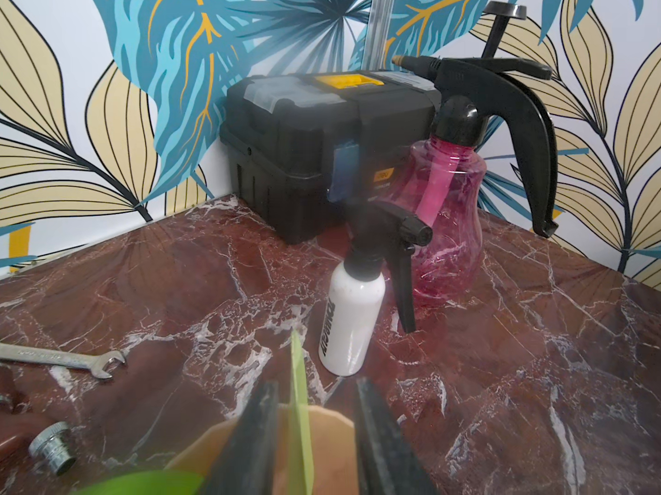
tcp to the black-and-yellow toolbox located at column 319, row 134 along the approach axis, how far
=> 0.315 m
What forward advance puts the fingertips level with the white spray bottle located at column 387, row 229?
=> 0.123 m
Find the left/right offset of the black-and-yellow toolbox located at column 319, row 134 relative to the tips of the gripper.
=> right: 0.007 m
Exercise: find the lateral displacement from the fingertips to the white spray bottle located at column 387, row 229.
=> right: 0.050 m
